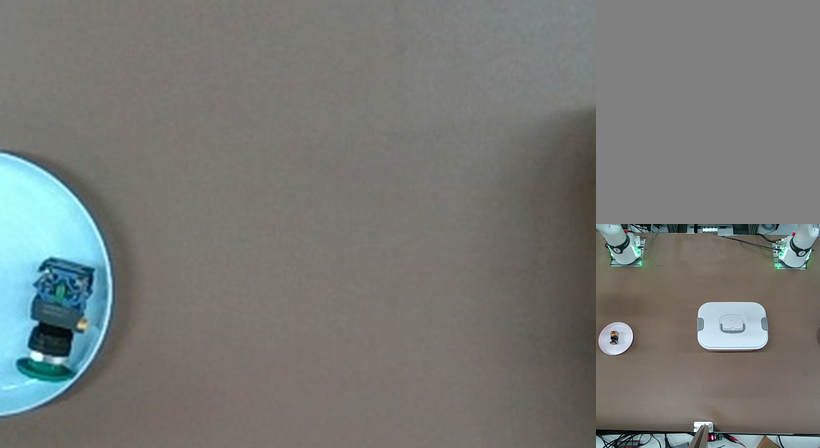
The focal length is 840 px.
> What's the camera depth reading for the spot at x=124, y=338, in cm?
~56.8 cm
> What is the distance between the camera and the spot at x=279, y=285, in cm?
~56.9 cm
> In the actual world, the spot at x=5, y=132 is how far from the spot at x=534, y=356, in cm?
~38.6 cm
> Estimate the camera's range to the spot at x=534, y=356. Give it in cm.
~58.5 cm
> How far away from the viewer does the spot at x=478, y=98 sit, in cm?
~56.0 cm
> From the camera, how far is the spot at x=5, y=132, in cm?
~54.5 cm
